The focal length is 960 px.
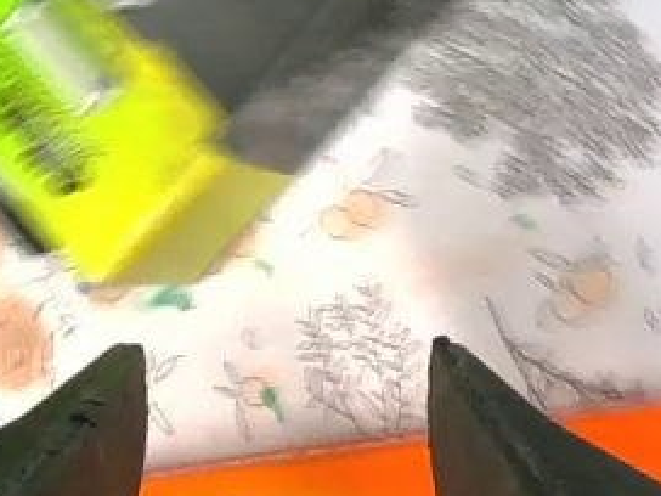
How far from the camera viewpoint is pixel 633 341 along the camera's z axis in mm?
234

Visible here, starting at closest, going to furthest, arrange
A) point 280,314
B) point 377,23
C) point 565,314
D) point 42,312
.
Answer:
point 377,23 → point 565,314 → point 280,314 → point 42,312

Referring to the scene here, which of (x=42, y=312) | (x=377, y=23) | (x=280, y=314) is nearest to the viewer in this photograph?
(x=377, y=23)

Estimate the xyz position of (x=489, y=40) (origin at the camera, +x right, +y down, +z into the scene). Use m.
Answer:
(0.040, -0.053, 0.246)

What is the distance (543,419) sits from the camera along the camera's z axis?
0.365 ft

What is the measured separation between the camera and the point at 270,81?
20.6 cm

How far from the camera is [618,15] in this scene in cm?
23.6

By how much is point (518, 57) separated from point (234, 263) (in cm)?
9.4

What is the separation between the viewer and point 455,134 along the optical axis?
0.813 feet

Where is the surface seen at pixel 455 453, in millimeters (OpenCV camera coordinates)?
(16, 26, 122)

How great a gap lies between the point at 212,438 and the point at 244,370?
0.85 inches

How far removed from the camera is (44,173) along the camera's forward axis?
0.738 feet

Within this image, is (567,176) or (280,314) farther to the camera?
(280,314)

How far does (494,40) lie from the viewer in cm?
24.5

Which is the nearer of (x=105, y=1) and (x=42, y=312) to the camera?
(x=105, y=1)

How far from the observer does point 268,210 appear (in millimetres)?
263

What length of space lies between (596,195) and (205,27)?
4.06 inches

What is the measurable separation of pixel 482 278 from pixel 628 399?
0.046 metres

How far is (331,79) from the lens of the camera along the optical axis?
0.224m

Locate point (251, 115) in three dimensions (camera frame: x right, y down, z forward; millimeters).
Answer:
(-17, -29, 209)
